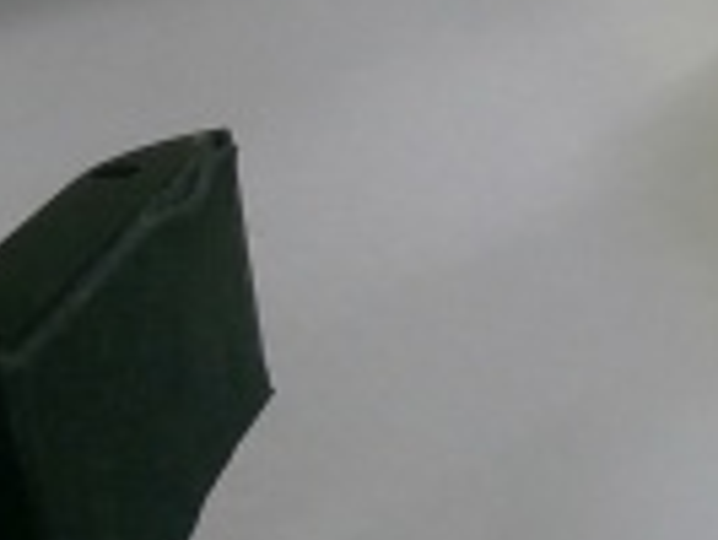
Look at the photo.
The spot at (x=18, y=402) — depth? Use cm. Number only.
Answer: 7.4
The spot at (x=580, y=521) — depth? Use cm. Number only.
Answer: 16.5
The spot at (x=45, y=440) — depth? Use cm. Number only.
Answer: 7.7
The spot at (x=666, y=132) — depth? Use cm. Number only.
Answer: 19.4
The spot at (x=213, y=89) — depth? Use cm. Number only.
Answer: 19.2
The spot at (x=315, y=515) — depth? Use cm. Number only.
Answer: 16.4
